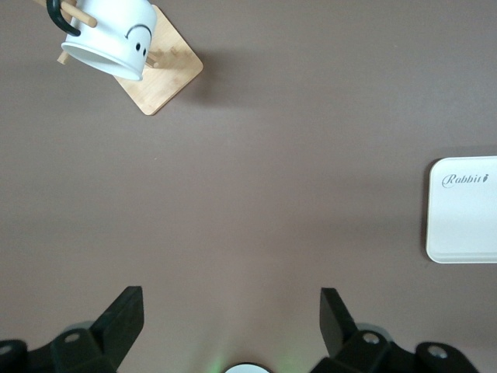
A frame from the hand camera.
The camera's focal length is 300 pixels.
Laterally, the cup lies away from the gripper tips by 14.5 centimetres to the left.
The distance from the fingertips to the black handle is 33.9 centimetres.
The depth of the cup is 33.9 centimetres.
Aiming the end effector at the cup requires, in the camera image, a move up.
